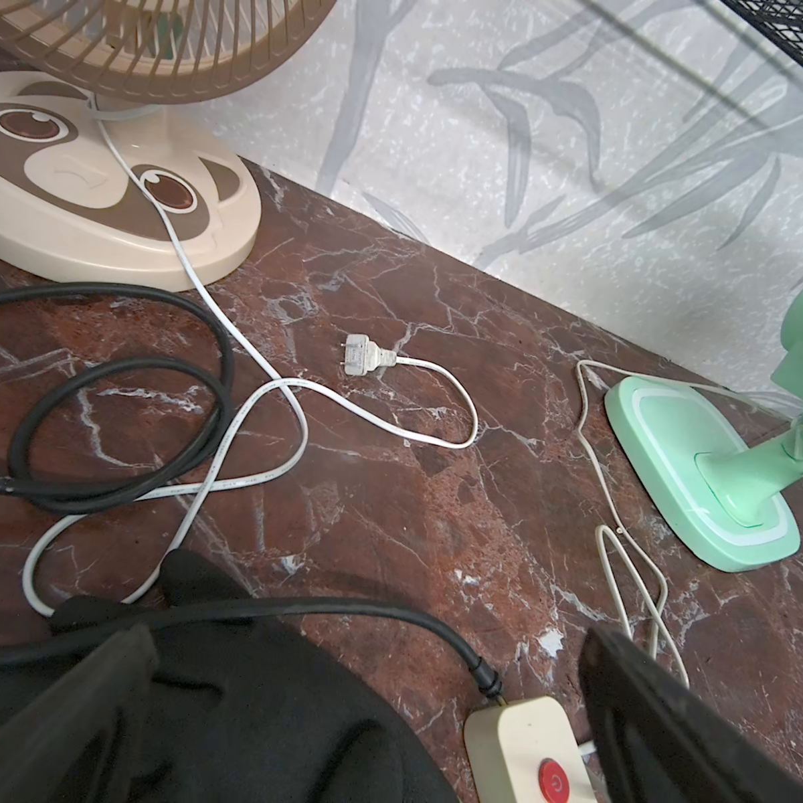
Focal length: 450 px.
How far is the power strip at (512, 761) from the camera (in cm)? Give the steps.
Actual span: about 5.3 cm
Endpoints: (472, 771), (576, 747)
Span in the image = sqrt((576 - 472)^2 + (771 - 747)^2) = 107 px
Distance = focal length * actual span / span in the image = 450 * 5.3 / 107 = 22.3 cm
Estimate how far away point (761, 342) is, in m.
0.62
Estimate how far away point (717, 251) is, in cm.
52.8
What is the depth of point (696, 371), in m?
0.66
